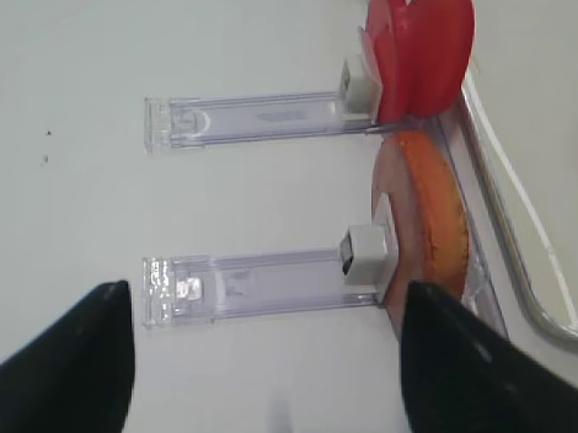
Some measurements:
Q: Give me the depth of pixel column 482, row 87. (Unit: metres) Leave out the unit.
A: 0.406
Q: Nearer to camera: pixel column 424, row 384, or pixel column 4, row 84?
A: pixel column 424, row 384
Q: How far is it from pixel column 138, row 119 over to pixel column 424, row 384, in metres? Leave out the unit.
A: 0.317
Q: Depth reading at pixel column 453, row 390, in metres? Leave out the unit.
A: 0.095
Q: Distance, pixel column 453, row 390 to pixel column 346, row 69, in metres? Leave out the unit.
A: 0.294
